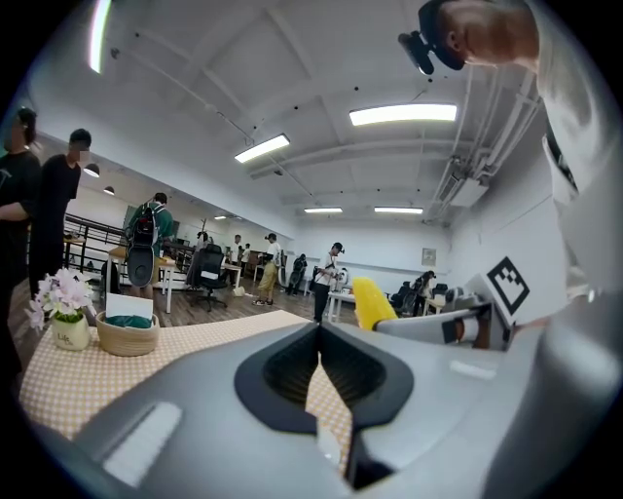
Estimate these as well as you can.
estimated depth of point (190, 154):
2.24 m
depth reading for point (361, 168):
2.96 m
distance from camera to point (362, 134):
2.16 m
point (207, 129) depth (from camera):
2.26 m
depth reading for point (185, 189):
2.34 m
estimated depth of point (308, 156):
2.83 m
